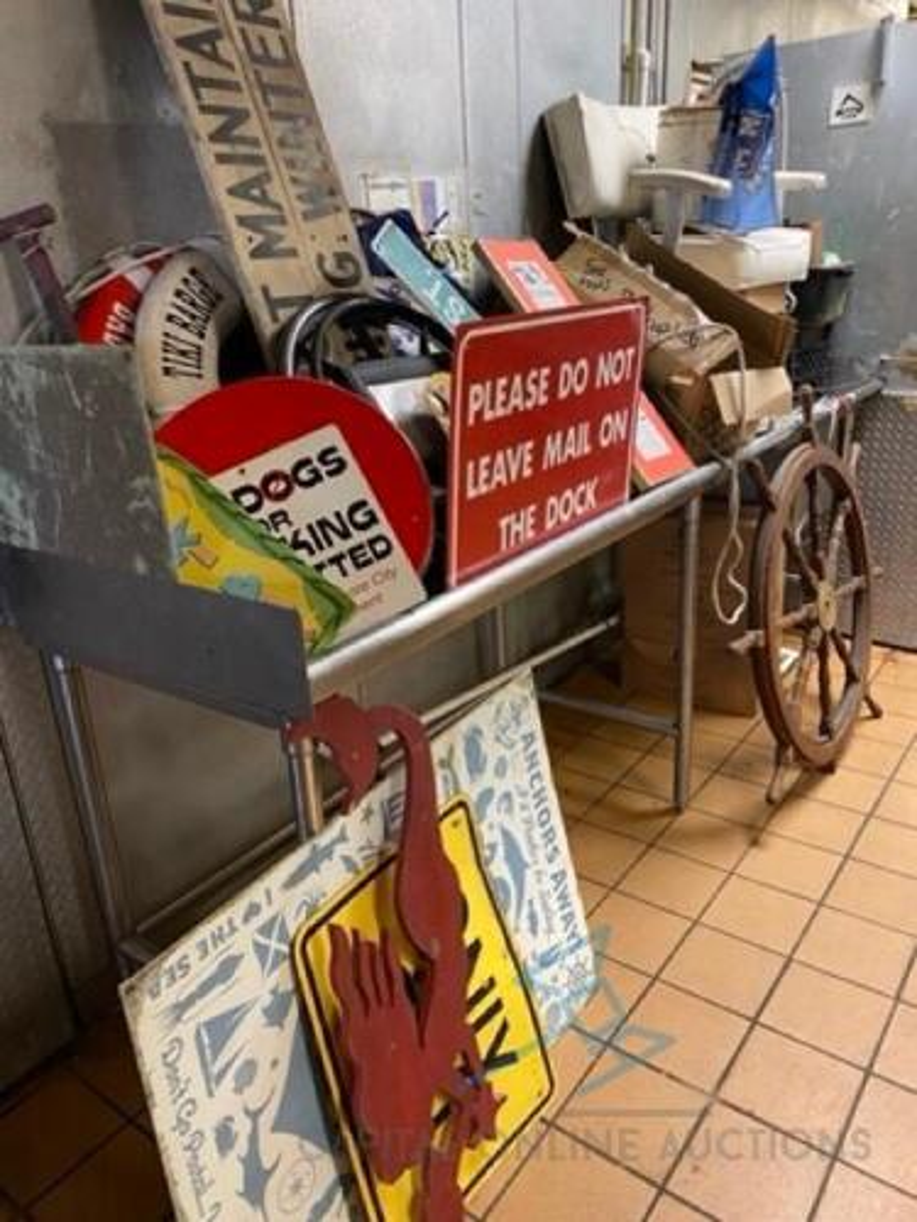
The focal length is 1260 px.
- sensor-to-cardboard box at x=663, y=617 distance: 4.04m.
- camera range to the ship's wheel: 3.52m.
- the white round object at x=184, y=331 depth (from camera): 2.47m.
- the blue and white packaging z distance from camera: 3.45m.
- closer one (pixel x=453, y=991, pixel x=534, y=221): Pixel x=453, y=991.
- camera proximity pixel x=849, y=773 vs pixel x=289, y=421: Pixel x=289, y=421.
